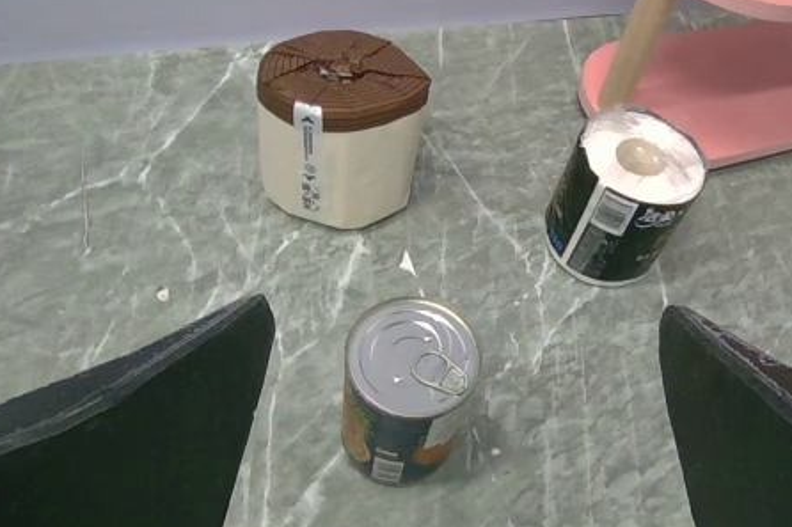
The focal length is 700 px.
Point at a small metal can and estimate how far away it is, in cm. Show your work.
Pixel: (412, 389)
Endpoints: (343, 387), (472, 393)
Apparent size = sqrt((472 - 343)^2 + (393 - 387)^2) = 129 px
True size ≈ 6.9 cm
Distance = focal length * true size / apparent size = 700 * 6.9 / 129 = 37.4 cm
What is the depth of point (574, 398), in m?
0.50
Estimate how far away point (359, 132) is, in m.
0.48
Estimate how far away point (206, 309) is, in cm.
48.9
